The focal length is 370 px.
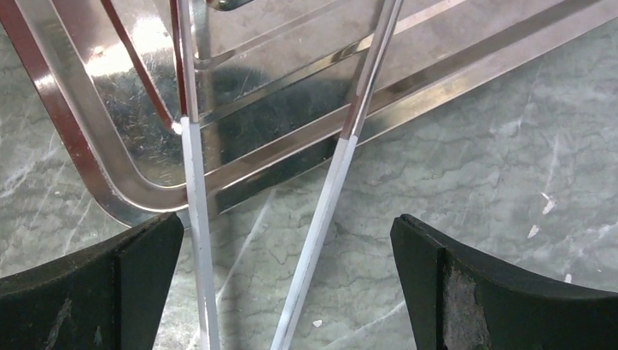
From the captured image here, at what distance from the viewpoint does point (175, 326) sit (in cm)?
17.4

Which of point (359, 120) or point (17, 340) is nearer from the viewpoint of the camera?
point (17, 340)

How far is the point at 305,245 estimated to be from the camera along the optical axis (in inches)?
7.05

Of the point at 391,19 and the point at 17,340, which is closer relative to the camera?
the point at 17,340

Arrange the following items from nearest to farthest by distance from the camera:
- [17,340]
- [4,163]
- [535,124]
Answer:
1. [17,340]
2. [4,163]
3. [535,124]

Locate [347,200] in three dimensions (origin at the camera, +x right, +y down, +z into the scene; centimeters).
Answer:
(1.9, 1.2, 18.1)

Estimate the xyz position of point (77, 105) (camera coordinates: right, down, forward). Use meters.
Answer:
(-0.106, -0.032, 0.165)

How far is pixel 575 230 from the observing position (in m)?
0.190

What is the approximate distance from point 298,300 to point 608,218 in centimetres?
16.3

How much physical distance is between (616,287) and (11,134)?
0.308 metres

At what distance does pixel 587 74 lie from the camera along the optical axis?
0.190 m

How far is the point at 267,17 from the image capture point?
17.6 cm

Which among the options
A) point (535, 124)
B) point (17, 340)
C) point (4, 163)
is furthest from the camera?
point (535, 124)

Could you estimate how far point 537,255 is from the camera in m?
0.188

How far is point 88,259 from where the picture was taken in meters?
0.095

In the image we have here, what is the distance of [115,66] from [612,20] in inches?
9.73

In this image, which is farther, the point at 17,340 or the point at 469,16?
the point at 469,16

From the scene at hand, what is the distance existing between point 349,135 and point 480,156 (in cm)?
6.8

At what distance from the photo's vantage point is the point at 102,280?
0.300 feet

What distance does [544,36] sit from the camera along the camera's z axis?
177 mm

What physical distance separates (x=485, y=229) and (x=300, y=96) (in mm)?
112

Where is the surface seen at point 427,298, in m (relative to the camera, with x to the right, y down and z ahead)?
(0.035, 0.037, 0.110)

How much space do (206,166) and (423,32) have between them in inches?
4.85
